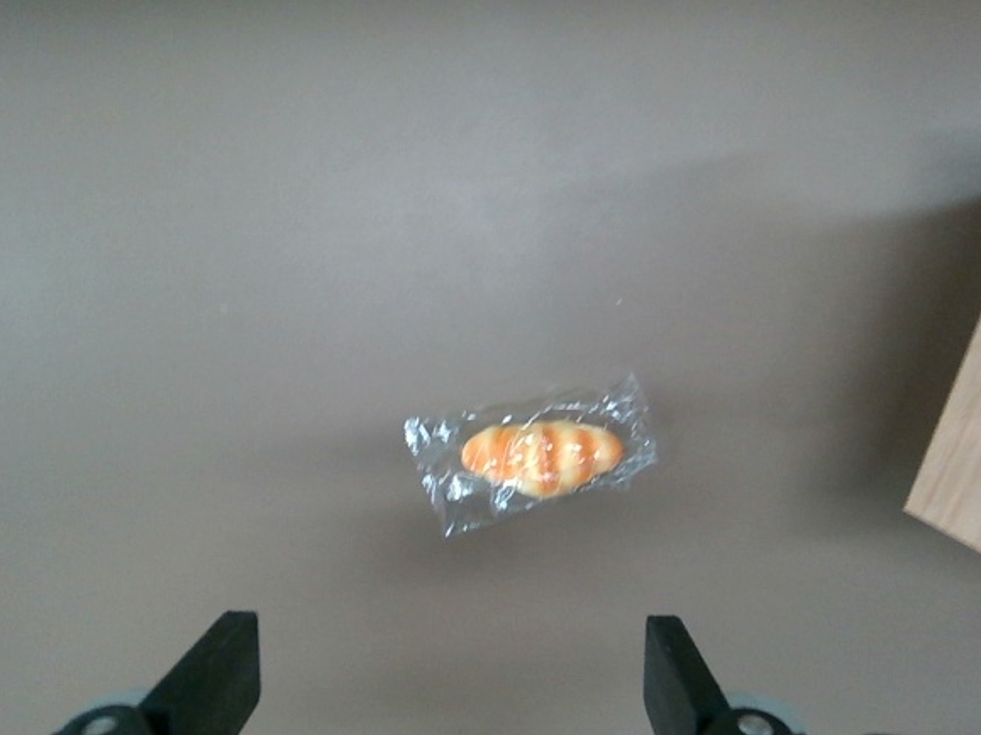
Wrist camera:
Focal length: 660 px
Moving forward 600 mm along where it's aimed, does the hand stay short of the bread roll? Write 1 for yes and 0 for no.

0

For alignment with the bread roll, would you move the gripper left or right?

To reach the bread roll, the hand has to go right.

